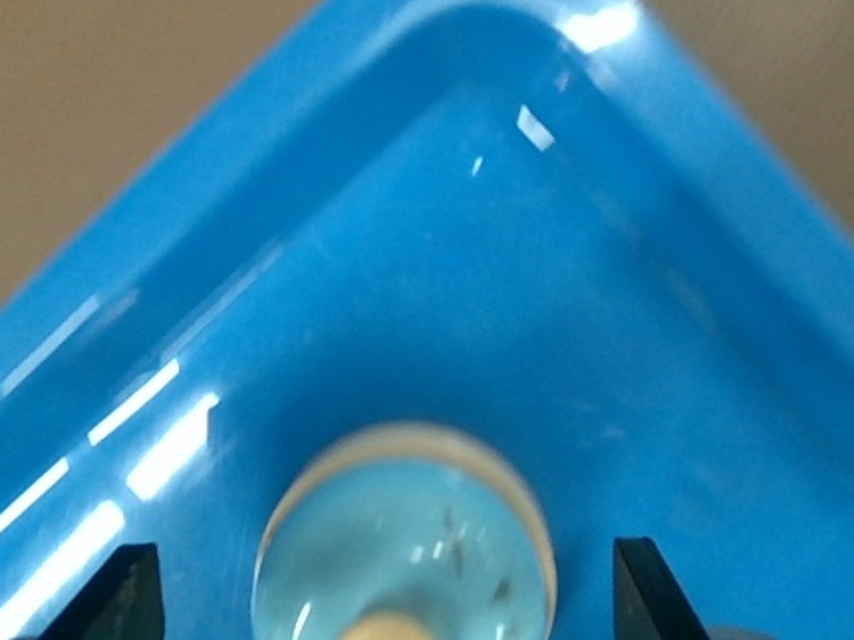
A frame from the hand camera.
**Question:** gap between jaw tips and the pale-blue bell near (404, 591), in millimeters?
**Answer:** 25 millimeters.

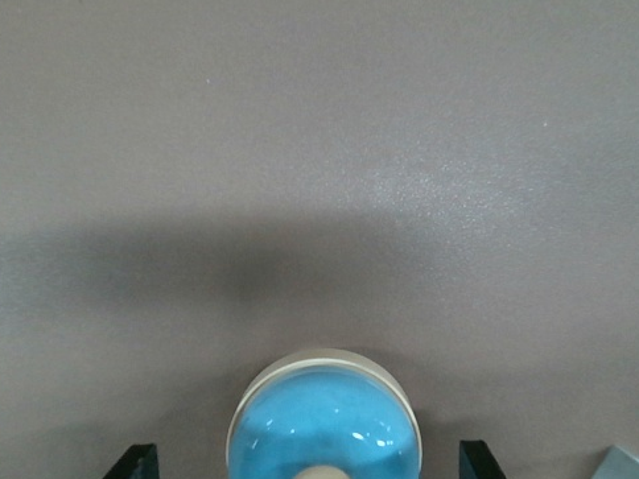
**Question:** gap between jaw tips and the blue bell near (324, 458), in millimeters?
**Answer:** 28 millimeters.

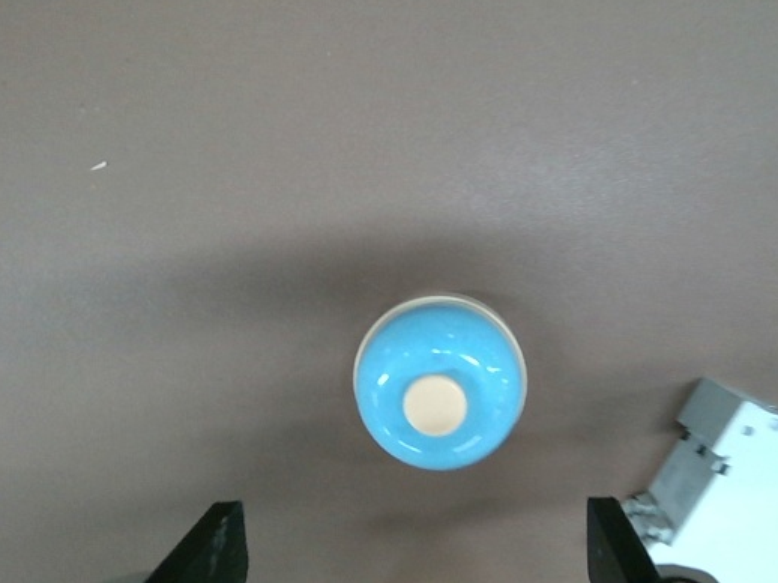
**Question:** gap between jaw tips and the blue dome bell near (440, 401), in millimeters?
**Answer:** 35 millimeters.

